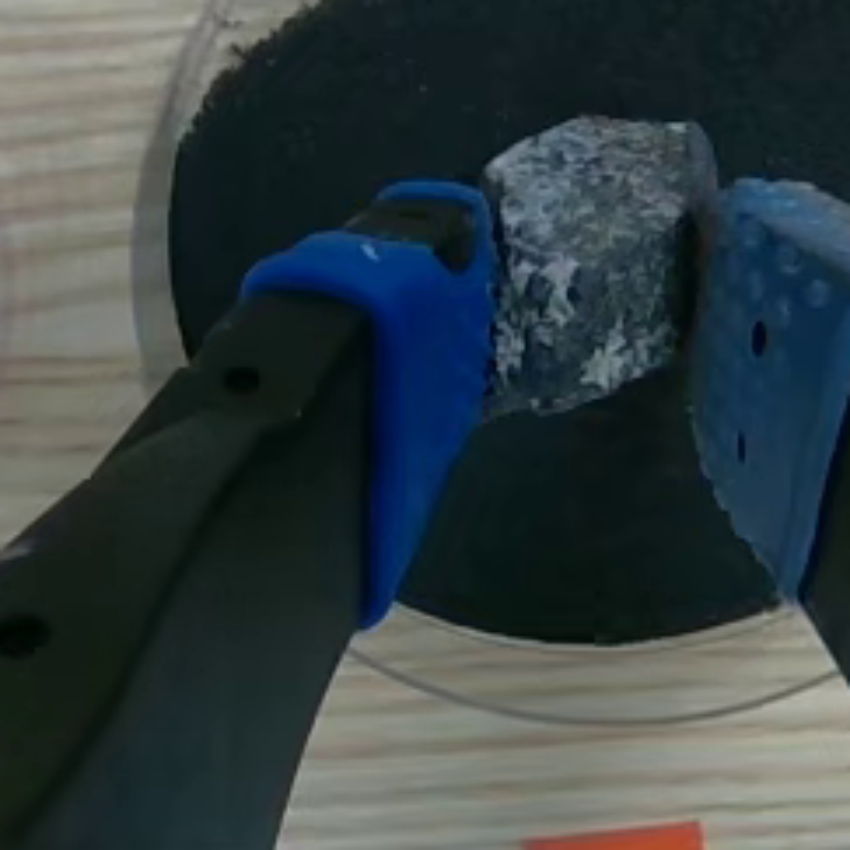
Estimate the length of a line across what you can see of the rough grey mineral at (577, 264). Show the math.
Real size ≈ 2.1 cm
Opposite edges: (500, 267), (689, 261)
Size in the image = sqrt((689 - 500)^2 + (267 - 261)^2) = 189 px
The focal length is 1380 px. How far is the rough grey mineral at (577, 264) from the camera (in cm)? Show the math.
Depth = focal length * real size / size in the image = 1380 * 2.1 / 189 = 15.3 cm
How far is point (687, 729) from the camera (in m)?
0.15
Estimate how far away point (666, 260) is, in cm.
15.2
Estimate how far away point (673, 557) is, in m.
0.14
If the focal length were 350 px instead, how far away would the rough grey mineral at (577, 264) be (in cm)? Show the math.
Depth = focal length * real size / size in the image = 350 * 2.1 / 189 = 3.9 cm
